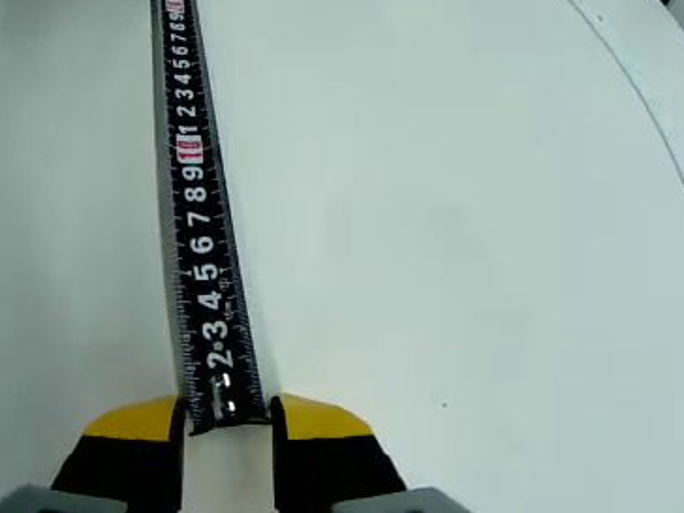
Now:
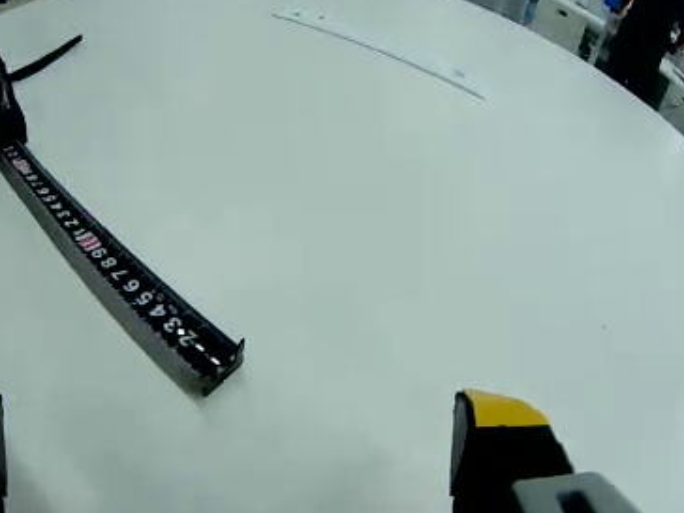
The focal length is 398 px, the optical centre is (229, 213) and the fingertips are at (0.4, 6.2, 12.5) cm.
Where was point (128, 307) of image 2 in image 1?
[175, 245]
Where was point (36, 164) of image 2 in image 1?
[193, 12]
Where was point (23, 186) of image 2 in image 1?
[159, 33]
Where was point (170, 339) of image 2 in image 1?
[195, 316]
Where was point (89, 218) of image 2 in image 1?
[209, 117]
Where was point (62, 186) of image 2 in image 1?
[204, 57]
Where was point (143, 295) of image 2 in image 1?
[203, 240]
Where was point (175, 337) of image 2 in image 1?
[203, 318]
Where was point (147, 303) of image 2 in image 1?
[201, 254]
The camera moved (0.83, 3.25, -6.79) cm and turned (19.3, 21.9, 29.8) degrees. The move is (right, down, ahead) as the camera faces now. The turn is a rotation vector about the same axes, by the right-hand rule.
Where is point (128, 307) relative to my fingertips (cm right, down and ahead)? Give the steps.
Match in image 1: (175, 245)
Lens distortion: small
Without the rotation = (175, 245) rotated by (-19.3, -21.9, -29.8) degrees = (64, 474)
Parallax in y = 474 - 307 = 167 px
Pixels from centre = 474 - 213 = 261 px
Depth = (focal length * move down - pixels from centre * move ahead) / parallax = (398 * 3.25 - 261 * (-6.79)) / 167 = (1293.5 - (-1772.19)) / 167 = 3065.69 / 167 = 18.4 cm
Right of the camera ~ -4.9 cm
Down from the camera ~ 4.5 cm
Offset = (right, down, depth) - fingertips = (-4.9, 4.5, 18.4) - (0.4, 6.2, 12.5) = (-5.3, -1.7, 5.9) cm
If I closed now, would that point be between the fingertips? no
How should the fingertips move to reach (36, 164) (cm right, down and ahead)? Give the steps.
Match in image 1: (193, 12)
Lens distortion: too large to triangulate
Estimated depth ~ 25.3 cm
Right of the camera ~ -13.5 cm
Down from the camera ~ -3.4 cm
Offset = (right, down, depth) - fingertips = (-13.5, -3.4, 25.3) - (0.4, 6.2, 12.5) = (-13.9, -9.6, 12.8) cm
If I closed now, would that point be between the fingertips? no
